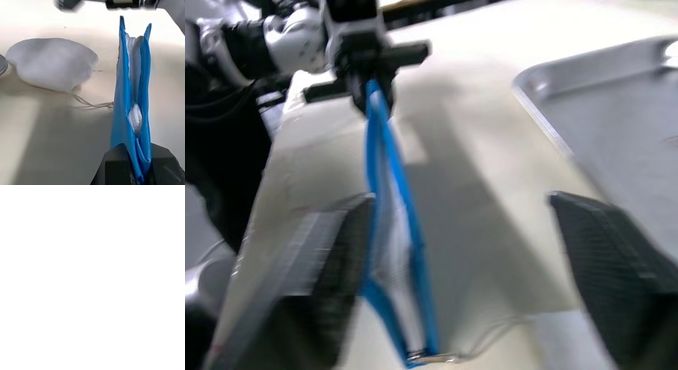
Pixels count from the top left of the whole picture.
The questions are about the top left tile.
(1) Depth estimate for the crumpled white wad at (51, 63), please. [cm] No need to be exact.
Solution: 27
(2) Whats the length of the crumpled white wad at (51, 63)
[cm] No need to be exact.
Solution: 9
